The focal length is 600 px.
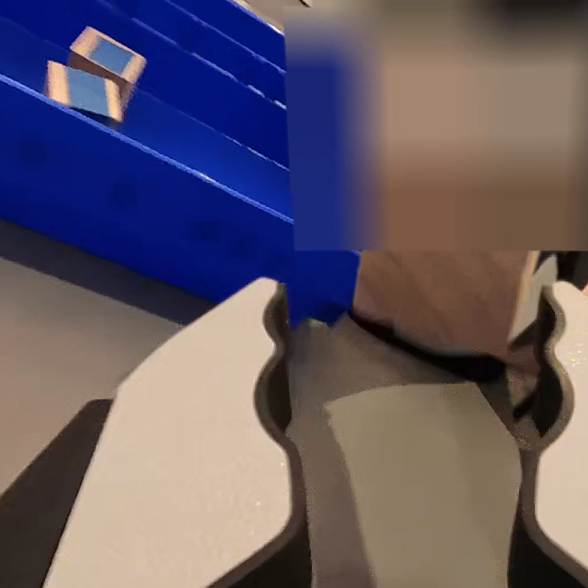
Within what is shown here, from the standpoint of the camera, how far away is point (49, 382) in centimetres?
34.6

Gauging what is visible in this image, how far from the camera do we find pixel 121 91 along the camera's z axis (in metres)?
0.476

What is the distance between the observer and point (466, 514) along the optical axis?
41.1 cm

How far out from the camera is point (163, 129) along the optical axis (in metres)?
0.517

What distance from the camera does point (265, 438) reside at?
0.086 meters

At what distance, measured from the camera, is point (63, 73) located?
0.438 meters
